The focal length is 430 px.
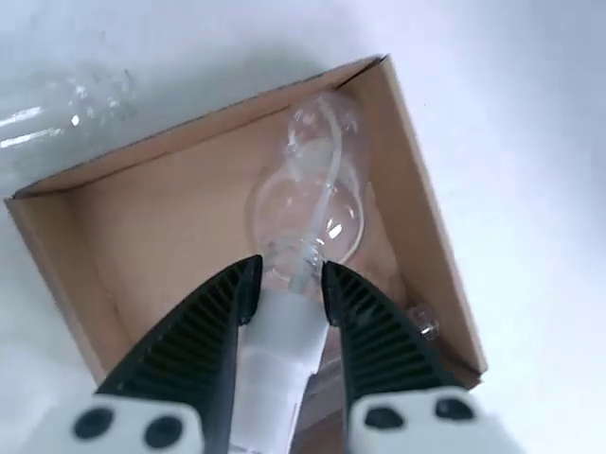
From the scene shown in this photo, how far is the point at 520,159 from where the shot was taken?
0.247 m

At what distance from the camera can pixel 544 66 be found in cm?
24.4

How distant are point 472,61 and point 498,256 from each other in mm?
111

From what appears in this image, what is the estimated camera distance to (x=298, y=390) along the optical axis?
4.94 inches

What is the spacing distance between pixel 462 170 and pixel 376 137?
0.071 meters

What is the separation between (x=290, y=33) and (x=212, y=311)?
0.155m

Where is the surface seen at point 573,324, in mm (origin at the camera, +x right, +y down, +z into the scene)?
(163, 61, 266)

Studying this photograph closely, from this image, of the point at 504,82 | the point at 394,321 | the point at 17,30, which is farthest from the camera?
the point at 504,82

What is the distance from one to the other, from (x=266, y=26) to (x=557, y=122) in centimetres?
17.4

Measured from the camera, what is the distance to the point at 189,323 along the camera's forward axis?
4.09 inches

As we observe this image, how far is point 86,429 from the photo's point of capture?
7.1cm

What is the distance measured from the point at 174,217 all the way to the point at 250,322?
0.320 feet

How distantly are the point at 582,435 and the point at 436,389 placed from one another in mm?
267

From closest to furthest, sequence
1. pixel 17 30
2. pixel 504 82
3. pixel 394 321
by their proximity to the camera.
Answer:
pixel 394 321
pixel 17 30
pixel 504 82

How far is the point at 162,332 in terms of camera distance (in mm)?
99

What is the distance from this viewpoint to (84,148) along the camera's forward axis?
0.638 ft

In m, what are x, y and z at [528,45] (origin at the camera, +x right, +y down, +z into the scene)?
(0.122, -0.102, 0.240)

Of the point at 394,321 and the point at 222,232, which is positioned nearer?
the point at 394,321

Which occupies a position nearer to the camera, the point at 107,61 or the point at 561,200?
the point at 107,61

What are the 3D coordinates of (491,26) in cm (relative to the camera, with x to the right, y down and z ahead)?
(9.9, -11.0, 23.4)

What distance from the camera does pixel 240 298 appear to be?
4.65 inches

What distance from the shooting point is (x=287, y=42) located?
0.210 meters
